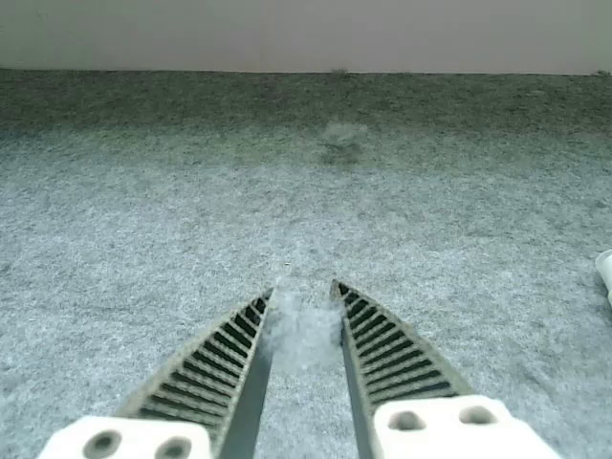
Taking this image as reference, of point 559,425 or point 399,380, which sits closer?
point 399,380

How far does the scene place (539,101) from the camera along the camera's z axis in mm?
378

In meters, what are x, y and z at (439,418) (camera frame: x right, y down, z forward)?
(0.023, 0.033, 0.077)

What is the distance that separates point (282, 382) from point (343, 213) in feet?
0.401

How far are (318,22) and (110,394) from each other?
35.3cm

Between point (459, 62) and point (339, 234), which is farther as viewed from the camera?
point (459, 62)

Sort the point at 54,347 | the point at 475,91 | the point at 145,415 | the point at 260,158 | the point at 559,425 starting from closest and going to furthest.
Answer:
the point at 145,415, the point at 559,425, the point at 54,347, the point at 260,158, the point at 475,91

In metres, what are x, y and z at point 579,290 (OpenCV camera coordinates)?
(0.150, 0.034, 0.238)

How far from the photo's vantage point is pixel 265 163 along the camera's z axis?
331mm

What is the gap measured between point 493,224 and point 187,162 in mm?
226

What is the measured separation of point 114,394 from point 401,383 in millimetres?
167

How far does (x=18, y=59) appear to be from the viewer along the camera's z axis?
1.542 feet

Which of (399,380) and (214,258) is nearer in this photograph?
(399,380)

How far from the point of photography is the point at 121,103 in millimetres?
409

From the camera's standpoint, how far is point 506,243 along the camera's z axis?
10.39 inches

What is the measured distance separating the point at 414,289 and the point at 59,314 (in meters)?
0.198

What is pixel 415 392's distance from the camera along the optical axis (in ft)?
0.292

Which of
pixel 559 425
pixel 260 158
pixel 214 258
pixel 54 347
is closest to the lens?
pixel 559 425

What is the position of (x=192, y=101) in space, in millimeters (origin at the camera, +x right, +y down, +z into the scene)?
(-106, -119, 406)

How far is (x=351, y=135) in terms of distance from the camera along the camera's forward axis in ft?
1.161

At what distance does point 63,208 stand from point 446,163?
278 millimetres

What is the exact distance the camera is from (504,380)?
204 millimetres

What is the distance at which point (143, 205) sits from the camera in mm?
303
